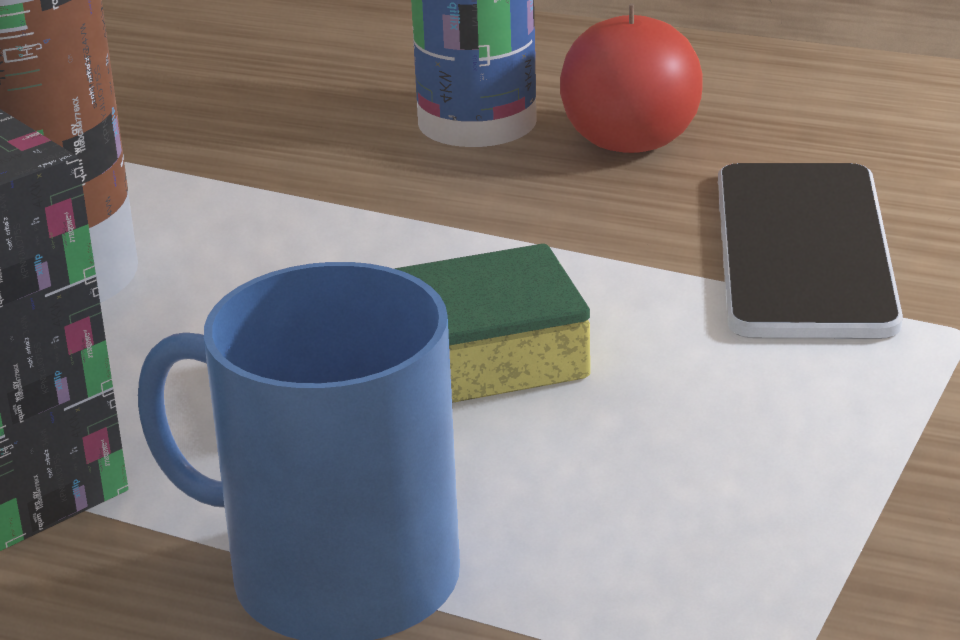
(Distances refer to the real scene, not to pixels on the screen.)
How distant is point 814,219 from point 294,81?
0.335m

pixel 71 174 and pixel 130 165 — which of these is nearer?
pixel 71 174

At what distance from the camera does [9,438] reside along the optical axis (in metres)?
0.780

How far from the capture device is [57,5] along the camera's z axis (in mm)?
884

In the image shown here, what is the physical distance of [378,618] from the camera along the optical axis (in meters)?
0.741

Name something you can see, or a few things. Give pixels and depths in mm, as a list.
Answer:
- phone (805, 252): 962 mm

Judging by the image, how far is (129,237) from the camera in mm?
972

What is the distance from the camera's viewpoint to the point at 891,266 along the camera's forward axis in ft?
3.119

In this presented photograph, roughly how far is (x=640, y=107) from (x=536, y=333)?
0.685 ft

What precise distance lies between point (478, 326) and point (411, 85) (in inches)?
12.97

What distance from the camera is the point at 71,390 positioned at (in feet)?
2.594

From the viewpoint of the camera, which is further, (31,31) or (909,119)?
(909,119)

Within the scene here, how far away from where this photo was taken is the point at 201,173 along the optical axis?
107.4cm

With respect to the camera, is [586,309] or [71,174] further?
[586,309]

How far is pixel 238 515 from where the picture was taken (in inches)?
28.95

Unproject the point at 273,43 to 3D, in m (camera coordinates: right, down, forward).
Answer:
(-0.123, -0.165, 1.218)

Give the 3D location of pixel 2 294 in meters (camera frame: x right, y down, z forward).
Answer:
(-0.176, -0.009, 0.752)

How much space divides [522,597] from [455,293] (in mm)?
171
